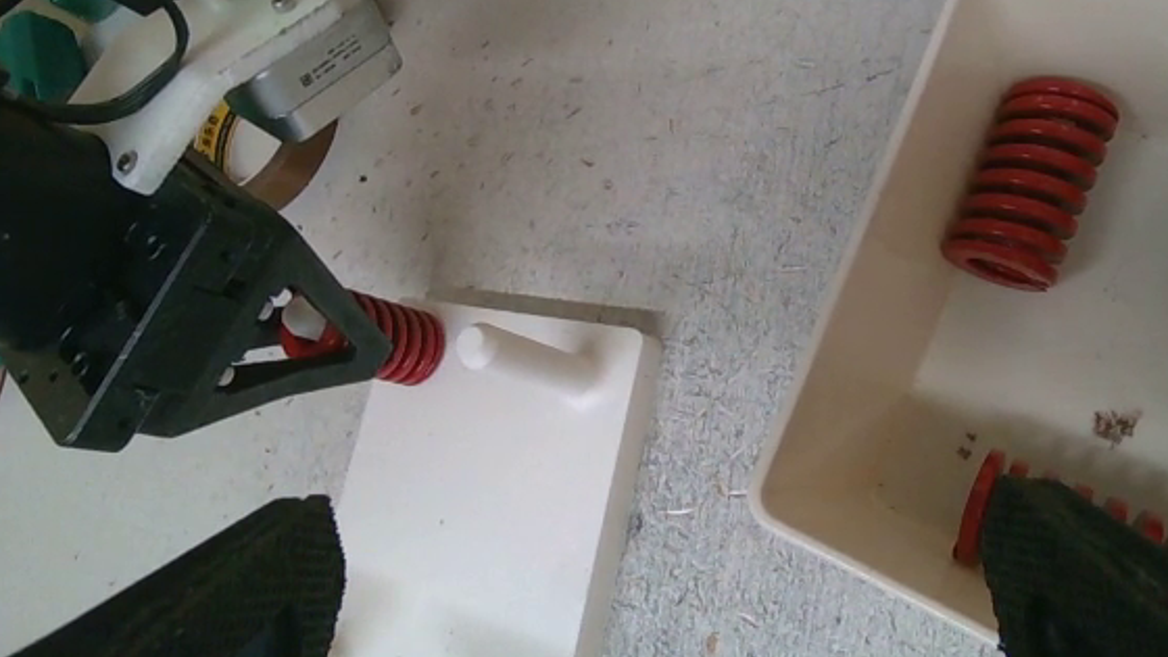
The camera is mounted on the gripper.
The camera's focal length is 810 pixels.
Question: How about the red spring at (1054, 126), does it exceed 0.04 m across? Answer yes or no.
Answer: No

Question: The red spring at (1054, 126) — how long is it?
Answer: About 0.057 m

Question: Depth of the red spring at (1054, 126) from the viewer?
Answer: About 0.211 m

